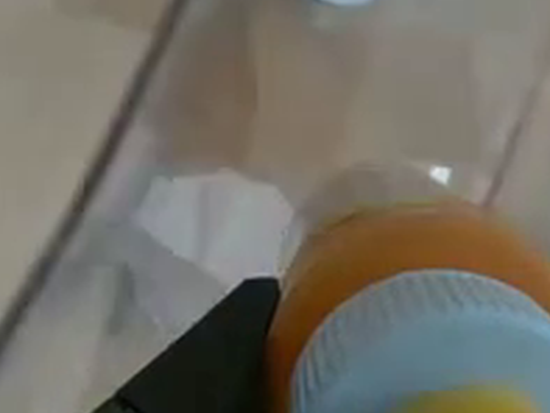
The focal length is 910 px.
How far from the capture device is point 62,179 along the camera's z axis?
0.708 feet

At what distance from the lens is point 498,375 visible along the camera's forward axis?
74 millimetres

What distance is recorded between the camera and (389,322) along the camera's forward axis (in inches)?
3.00

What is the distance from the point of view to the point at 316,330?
83mm

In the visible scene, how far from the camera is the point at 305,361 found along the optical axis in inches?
3.17

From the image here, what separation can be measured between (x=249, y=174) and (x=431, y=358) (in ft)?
0.477

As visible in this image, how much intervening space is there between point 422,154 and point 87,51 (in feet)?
0.267

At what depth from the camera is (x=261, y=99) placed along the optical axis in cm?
21.3

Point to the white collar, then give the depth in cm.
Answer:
(353, 408), 7.4 cm

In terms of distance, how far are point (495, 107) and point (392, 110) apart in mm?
25

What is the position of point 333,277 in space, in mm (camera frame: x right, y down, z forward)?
(6, 7, 90)

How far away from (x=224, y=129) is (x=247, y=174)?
12 millimetres

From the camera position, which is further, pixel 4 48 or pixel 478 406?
pixel 4 48

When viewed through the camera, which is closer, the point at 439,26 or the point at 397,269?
the point at 397,269

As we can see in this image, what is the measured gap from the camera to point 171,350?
0.086 m

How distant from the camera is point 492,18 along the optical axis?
0.689 feet

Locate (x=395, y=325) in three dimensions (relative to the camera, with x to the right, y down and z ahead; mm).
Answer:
(10, 10, 75)

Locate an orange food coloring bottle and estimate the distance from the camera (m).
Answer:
(422, 333), 0.074 m
